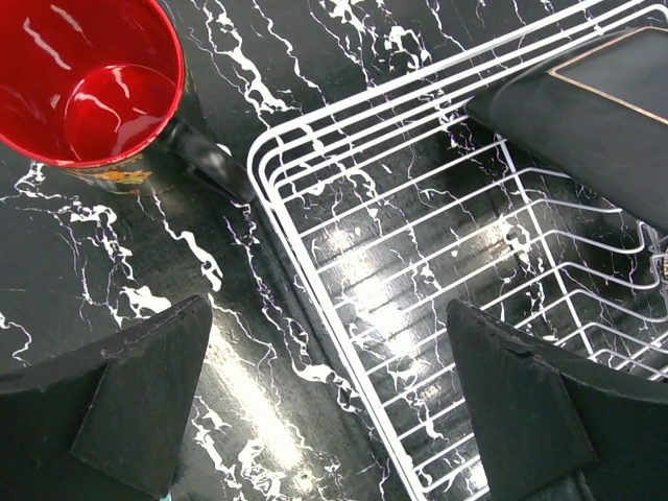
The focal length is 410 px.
how much further does the gripper need to advance to be level with the red mug located at <93, 84>
(in inches)
7.8 inches.
right of the claw: the red mug located at <93, 84>? Answer yes or no.
No.
